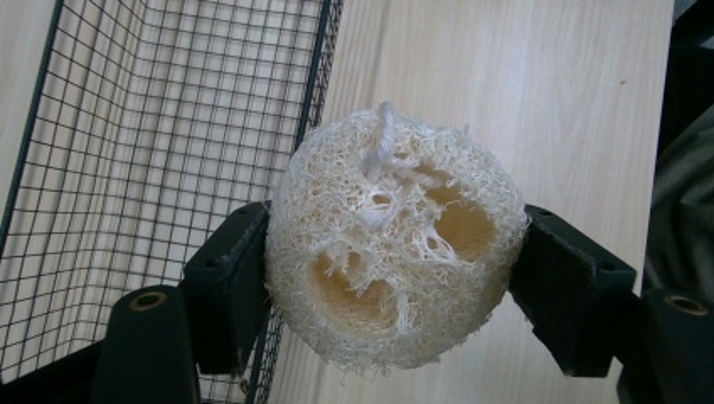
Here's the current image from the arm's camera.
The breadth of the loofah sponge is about 5.8 cm.
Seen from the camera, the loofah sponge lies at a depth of 7.8 cm.
